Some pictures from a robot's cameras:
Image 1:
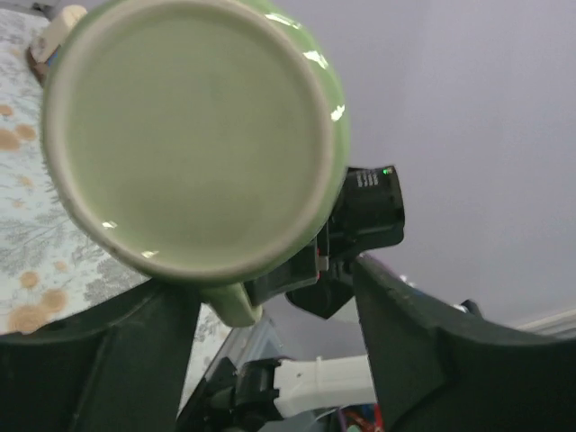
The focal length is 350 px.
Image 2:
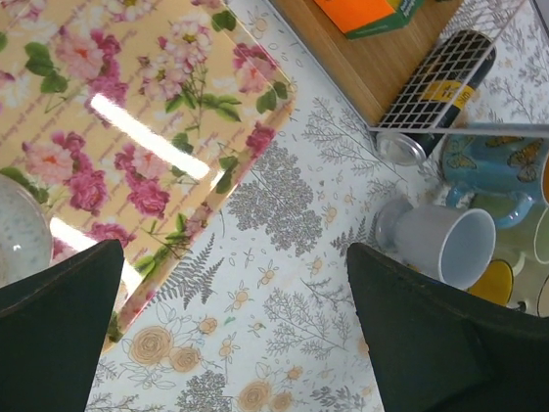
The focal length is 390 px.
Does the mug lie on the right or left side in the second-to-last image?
left

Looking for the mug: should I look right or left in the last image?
right

